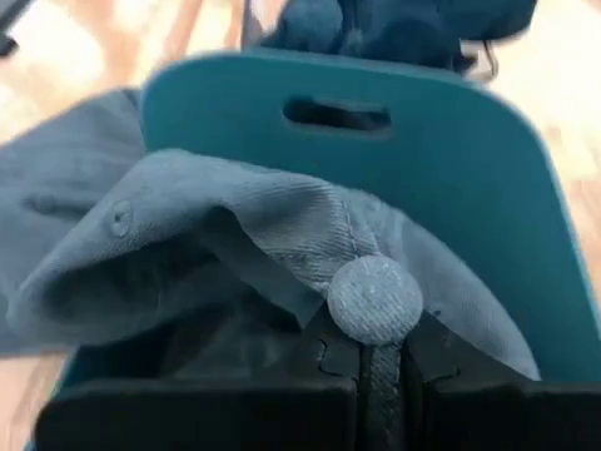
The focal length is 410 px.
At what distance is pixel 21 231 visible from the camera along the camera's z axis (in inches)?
7.89

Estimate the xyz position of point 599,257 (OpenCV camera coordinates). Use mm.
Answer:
(217, 23, 280)

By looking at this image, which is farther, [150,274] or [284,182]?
[150,274]

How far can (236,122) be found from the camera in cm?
20.6

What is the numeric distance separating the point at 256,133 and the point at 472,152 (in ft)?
0.365

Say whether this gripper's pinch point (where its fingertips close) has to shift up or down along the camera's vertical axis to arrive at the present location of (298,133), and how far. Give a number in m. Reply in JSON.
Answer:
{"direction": "up", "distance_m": 0.066}

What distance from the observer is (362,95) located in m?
0.192

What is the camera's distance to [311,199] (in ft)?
0.342

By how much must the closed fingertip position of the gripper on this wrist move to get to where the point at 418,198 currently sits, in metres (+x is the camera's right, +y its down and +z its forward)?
(0.051, -0.034, 0.119)

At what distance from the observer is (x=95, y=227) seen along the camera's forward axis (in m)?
0.119

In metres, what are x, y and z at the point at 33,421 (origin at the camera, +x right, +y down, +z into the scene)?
(-0.139, 0.102, 0.217)

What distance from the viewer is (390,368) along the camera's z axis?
0.238 ft

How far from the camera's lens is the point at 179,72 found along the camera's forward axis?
183mm

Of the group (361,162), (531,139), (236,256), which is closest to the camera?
(236,256)

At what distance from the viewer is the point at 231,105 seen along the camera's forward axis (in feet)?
0.653

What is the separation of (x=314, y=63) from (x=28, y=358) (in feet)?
0.741

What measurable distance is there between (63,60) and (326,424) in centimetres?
47.3

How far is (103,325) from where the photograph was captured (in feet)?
0.420

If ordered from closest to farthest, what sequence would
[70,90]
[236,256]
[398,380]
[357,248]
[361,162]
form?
[398,380], [357,248], [236,256], [361,162], [70,90]

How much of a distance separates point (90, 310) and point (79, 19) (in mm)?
445

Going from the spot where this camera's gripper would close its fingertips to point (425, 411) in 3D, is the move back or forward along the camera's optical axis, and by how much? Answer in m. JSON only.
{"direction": "back", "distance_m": 0.049}

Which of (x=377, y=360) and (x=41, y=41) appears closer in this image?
(x=377, y=360)

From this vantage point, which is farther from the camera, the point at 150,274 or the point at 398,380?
the point at 150,274

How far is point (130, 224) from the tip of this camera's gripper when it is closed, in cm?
6.6

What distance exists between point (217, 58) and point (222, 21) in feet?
1.040

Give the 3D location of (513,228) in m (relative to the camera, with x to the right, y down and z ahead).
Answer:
(0.104, 0.001, 0.190)
